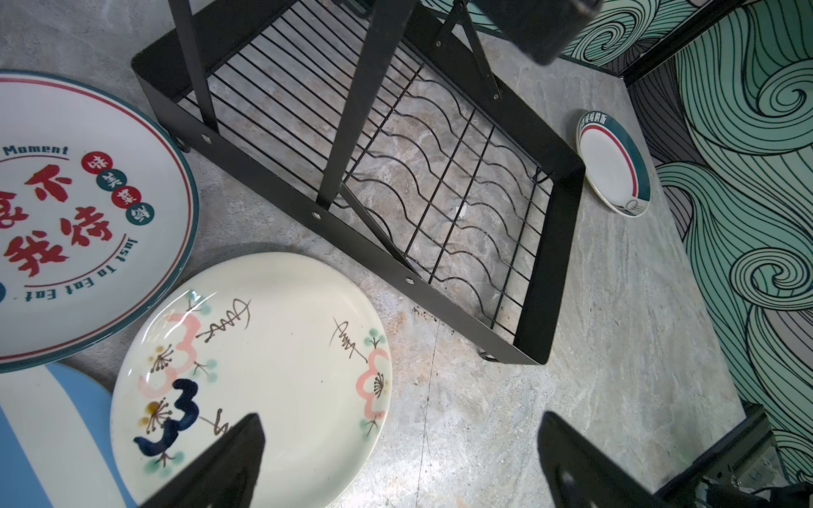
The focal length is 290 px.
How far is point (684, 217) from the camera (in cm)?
64.9
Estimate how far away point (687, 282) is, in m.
0.566
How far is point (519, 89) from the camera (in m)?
0.494
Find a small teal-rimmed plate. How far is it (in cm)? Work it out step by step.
Pixel: (616, 162)
Endpoints: (586, 113), (640, 215)
Span in the image = √((640 − 586)² + (215 − 113)²) = 115 px
Real span ≈ 20.1 cm
Distance = focal length × real span / span in the image = 290 × 20.1 / 115 = 50.7 cm
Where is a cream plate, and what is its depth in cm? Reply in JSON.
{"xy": [264, 374], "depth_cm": 24.2}
